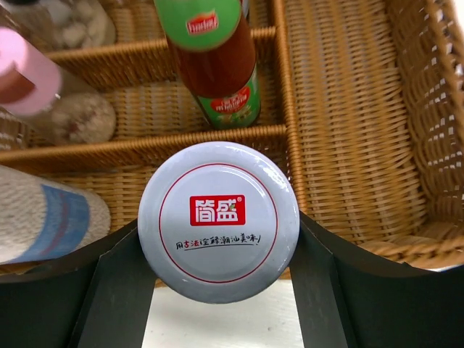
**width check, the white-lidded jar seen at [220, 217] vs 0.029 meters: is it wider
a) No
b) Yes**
b

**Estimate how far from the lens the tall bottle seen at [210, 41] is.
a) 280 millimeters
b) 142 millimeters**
b

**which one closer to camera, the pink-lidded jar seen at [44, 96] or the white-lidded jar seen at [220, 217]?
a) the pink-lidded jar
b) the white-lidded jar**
b

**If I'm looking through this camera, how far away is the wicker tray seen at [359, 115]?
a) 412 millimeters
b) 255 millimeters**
b

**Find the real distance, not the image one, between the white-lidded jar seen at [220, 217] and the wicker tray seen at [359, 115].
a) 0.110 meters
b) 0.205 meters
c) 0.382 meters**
b

